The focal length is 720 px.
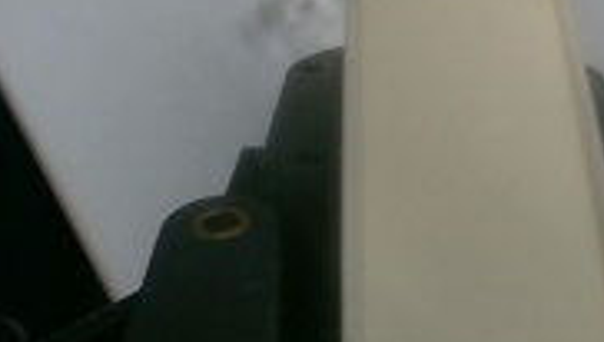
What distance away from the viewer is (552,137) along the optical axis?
0.08 m

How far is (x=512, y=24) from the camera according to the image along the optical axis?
8.7 cm

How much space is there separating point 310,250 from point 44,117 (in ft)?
0.51

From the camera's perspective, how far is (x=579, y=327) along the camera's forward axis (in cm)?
6.8

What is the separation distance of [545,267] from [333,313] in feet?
0.07

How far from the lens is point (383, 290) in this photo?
0.07 metres

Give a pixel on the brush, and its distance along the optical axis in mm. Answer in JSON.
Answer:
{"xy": [476, 240], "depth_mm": 73}

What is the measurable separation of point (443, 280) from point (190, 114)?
0.15 metres

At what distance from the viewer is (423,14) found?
0.292 ft

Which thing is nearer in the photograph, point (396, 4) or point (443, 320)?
point (443, 320)

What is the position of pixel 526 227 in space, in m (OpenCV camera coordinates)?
(0.023, 0.006, 0.073)

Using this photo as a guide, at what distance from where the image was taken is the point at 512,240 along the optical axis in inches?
2.86

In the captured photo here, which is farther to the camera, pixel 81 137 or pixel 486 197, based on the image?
pixel 81 137

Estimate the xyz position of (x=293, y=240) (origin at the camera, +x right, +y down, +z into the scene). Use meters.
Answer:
(-0.001, 0.007, 0.081)

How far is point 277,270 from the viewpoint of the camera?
6.8 cm

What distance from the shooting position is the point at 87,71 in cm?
22.2
